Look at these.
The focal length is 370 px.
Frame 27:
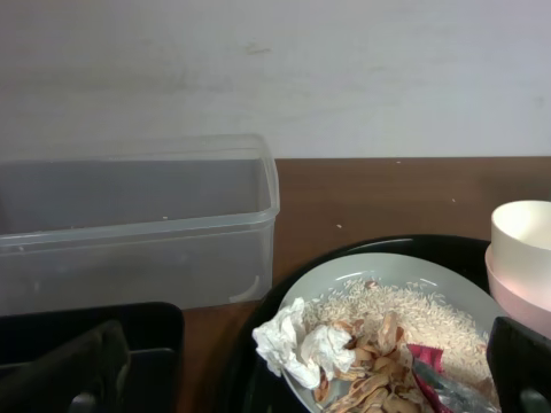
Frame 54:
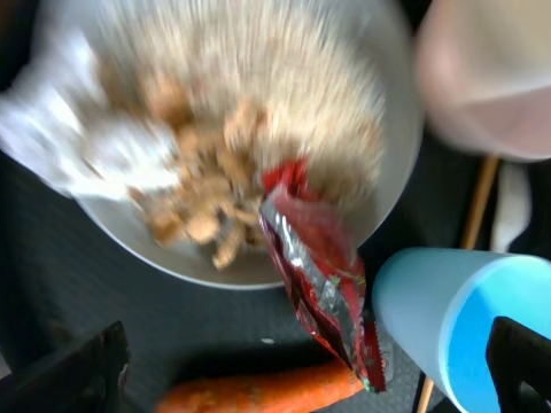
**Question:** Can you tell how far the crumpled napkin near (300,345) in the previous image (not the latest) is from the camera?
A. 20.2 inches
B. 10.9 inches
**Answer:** B

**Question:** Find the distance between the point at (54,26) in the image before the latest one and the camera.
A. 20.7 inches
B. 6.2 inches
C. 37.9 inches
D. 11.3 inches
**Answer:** A

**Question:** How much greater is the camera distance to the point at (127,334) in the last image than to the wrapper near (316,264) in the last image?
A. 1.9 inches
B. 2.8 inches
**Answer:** A

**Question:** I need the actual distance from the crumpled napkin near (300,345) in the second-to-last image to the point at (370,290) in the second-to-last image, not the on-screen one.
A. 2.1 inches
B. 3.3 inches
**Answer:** B

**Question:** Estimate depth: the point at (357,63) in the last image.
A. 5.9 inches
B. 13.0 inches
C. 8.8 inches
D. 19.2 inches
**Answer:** C

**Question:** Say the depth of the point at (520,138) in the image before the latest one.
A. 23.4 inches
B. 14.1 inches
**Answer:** A

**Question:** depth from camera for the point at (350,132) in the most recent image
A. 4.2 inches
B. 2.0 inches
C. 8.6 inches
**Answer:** C

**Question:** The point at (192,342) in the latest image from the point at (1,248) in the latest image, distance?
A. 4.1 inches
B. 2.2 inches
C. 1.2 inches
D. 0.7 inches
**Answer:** A

